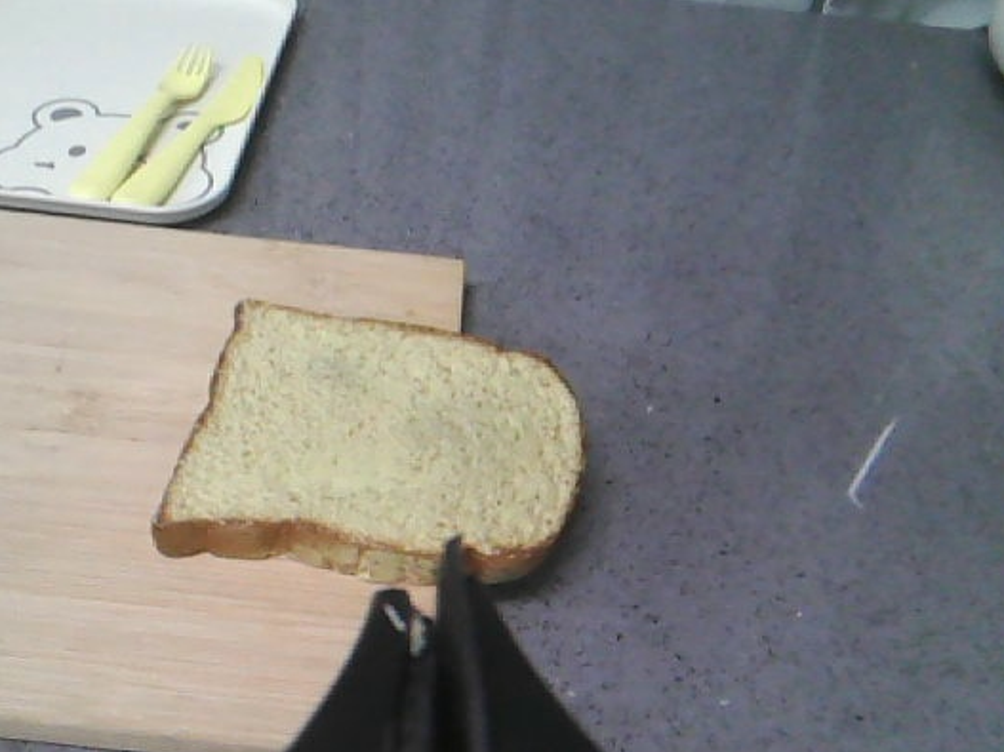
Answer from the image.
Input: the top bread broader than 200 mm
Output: No.
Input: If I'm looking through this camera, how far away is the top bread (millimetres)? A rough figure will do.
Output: Roughly 338 mm.
